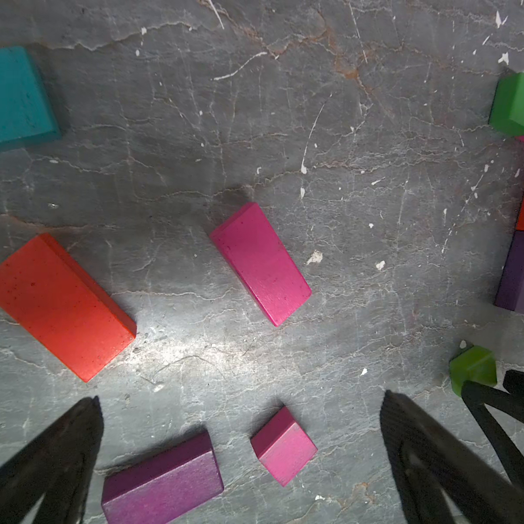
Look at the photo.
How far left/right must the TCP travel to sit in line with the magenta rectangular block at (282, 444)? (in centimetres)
2.4 centimetres to the right
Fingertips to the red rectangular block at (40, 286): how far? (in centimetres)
About 9.7 centimetres
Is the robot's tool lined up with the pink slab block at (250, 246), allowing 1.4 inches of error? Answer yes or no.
Yes
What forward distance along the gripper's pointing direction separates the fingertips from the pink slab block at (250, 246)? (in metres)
About 0.075 metres
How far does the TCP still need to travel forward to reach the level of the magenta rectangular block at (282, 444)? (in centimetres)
About 4.5 centimetres
